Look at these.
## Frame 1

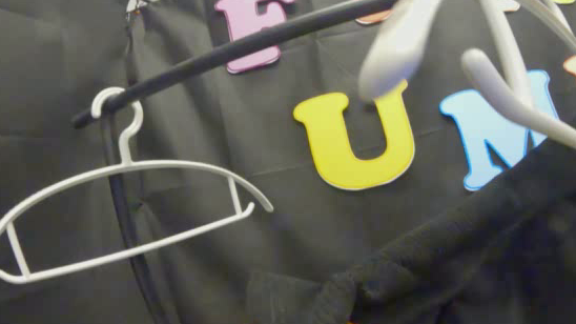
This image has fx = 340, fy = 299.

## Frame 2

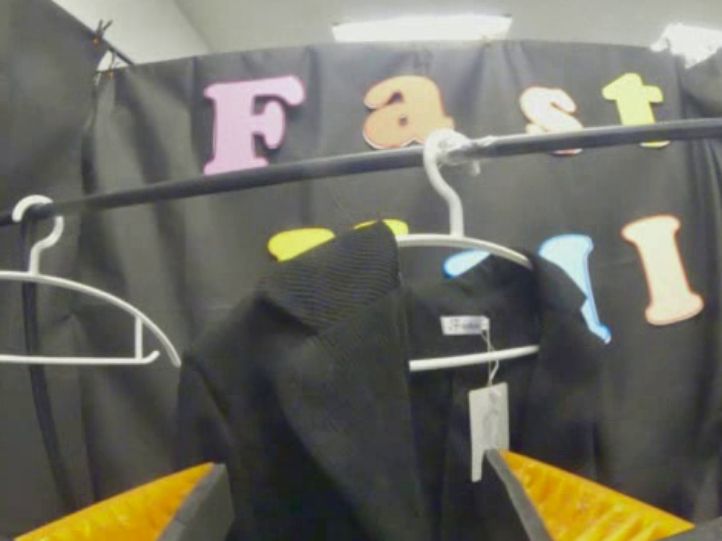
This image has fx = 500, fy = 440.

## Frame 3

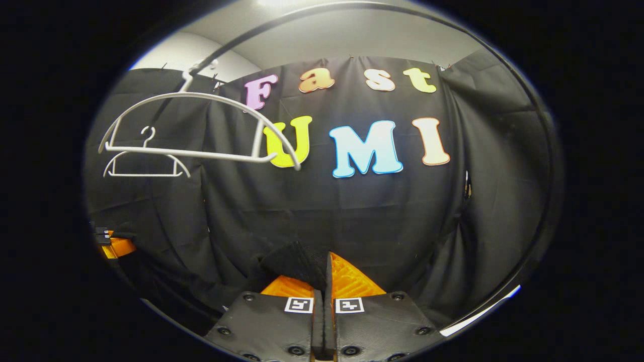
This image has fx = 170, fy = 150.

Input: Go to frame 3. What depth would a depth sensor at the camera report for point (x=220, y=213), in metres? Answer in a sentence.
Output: The z-distance from the camera to point (x=220, y=213) is 0.83m.
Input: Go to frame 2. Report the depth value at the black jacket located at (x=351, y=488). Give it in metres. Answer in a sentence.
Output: The distance from the camera to the black jacket located at (x=351, y=488) comes out to 0.23m.
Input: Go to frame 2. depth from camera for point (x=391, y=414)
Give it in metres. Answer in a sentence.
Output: From the lens, point (x=391, y=414) is about 0.27m away.
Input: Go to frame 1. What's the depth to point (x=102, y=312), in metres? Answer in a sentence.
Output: In camera coordinates, point (x=102, y=312) has a depth of 0.72m.
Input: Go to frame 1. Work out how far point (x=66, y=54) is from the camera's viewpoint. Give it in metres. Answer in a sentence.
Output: By my estimate, point (x=66, y=54) is 0.81m from the camera.
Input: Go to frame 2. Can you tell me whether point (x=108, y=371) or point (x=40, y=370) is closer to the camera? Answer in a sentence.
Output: Point (x=108, y=371) and point (x=40, y=370) differ in depth, and the closer of them is point (x=40, y=370).
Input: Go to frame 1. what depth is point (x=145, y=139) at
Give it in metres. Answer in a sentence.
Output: From where the picture was taken, point (x=145, y=139) is about 1.05m away.
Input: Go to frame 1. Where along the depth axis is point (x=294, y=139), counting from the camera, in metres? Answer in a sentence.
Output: By my estimate, point (x=294, y=139) is 0.96m from the camera.
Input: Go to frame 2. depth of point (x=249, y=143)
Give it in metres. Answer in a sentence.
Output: The camera is separated from point (x=249, y=143) by 1.26m.
